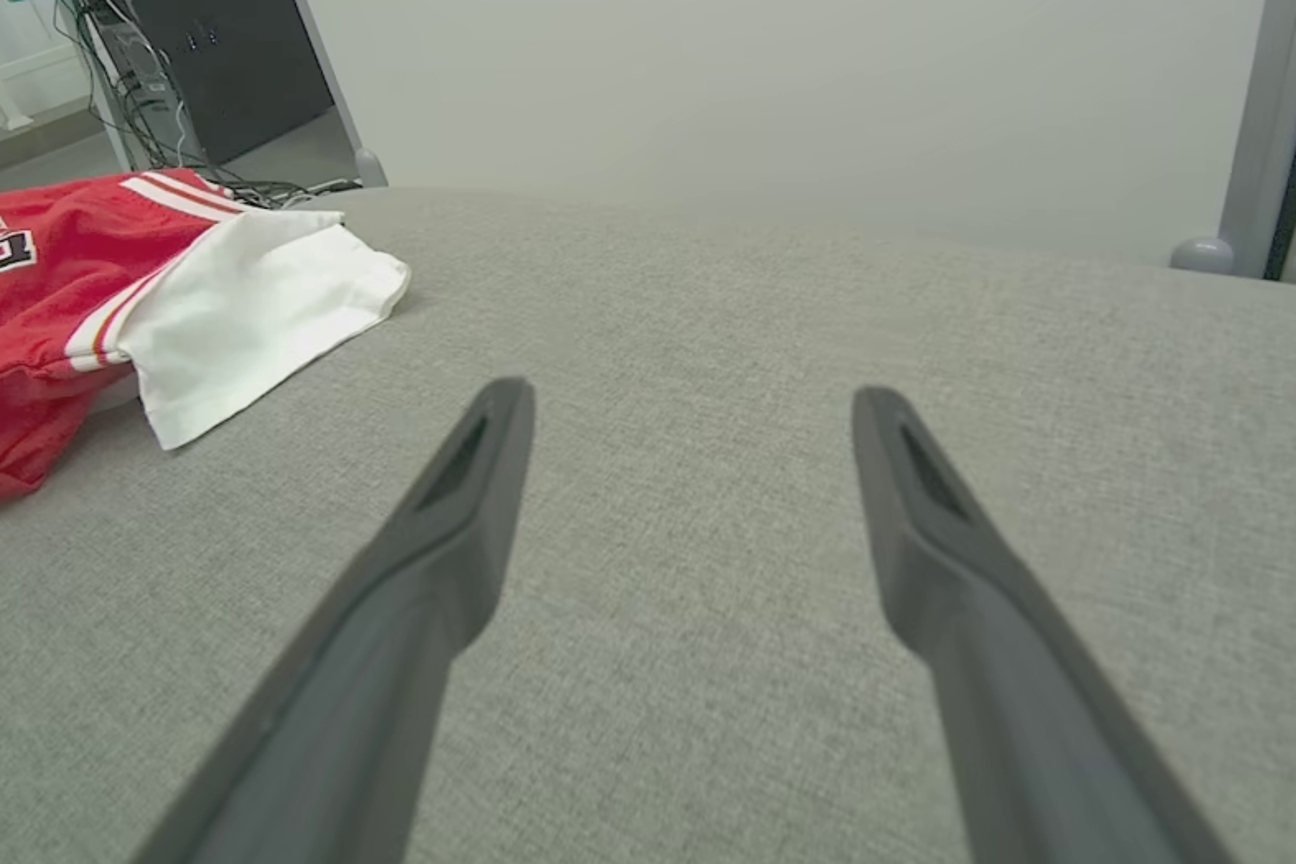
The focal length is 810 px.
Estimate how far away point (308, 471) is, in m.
0.276
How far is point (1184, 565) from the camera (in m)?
0.191
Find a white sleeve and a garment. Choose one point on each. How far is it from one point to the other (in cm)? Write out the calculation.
White sleeve: pixel (277, 285), depth ≈ 36.6 cm
Garment: pixel (101, 277), depth ≈ 33.5 cm
Offset across the image ≈ 6.0 cm
Depth offset = 36.6 - 33.5 = 3.1 cm
Distance = √(offset across the image² + depth offset²) = √(6.0² + 3.1²) = 6.8 cm
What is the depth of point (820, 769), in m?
0.164
